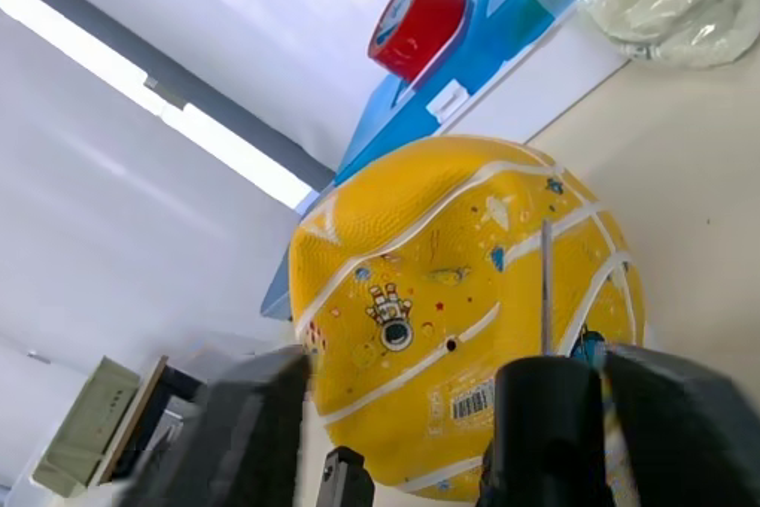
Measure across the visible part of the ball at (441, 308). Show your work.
True size ≈ 16.3 cm
Edge pixels: (322, 418), (580, 182)
Size in pixels = √((580 - 322)² + (418 - 182)²) = 350 px
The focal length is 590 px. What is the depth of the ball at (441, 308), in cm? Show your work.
Distance from the camera = focal length · true size / size in pixels = 590 · 16.3 / 350 = 27.5 cm
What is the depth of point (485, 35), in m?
0.455
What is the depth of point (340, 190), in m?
0.268
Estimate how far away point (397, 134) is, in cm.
53.8
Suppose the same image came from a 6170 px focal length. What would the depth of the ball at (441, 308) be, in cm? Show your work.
Distance from the camera = focal length · true size / size in pixels = 6170 · 16.3 / 350 = 287.3 cm
